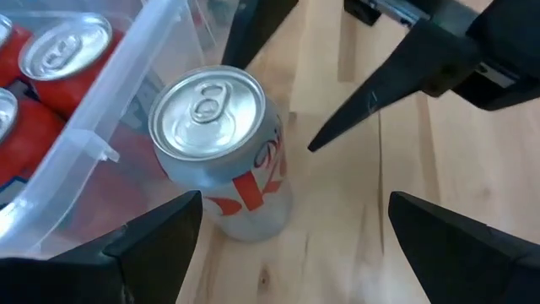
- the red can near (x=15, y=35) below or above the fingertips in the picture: above
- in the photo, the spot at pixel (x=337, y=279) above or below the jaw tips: below
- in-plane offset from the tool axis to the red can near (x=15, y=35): 163 mm to the left; 67 mm up
